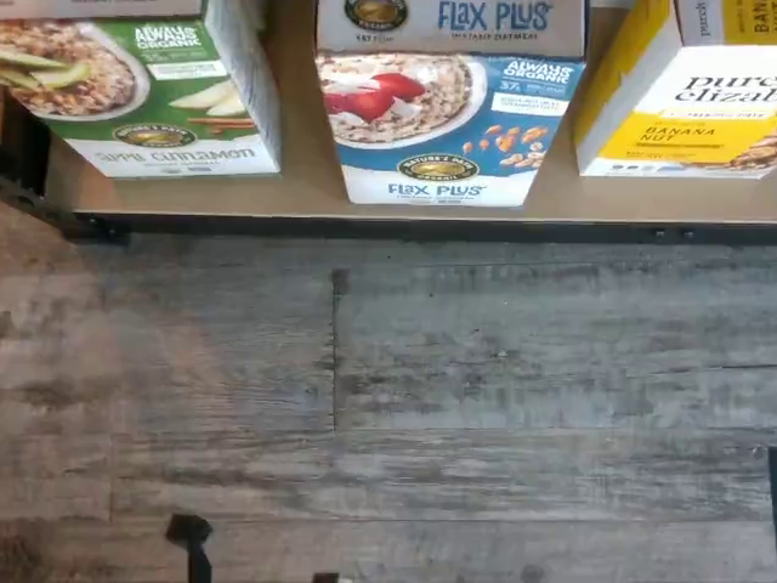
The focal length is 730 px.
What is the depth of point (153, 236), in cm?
61.8
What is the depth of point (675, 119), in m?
0.418
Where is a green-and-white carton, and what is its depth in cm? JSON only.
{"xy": [154, 97], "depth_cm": 40.5}
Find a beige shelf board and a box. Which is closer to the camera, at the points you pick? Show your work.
Beige shelf board: pixel (308, 188), depth ≈ 53.6 cm
Box: pixel (443, 112), depth ≈ 38.7 cm
Comparison: 38.7 < 53.6
Closer: box
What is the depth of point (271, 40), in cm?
55.1
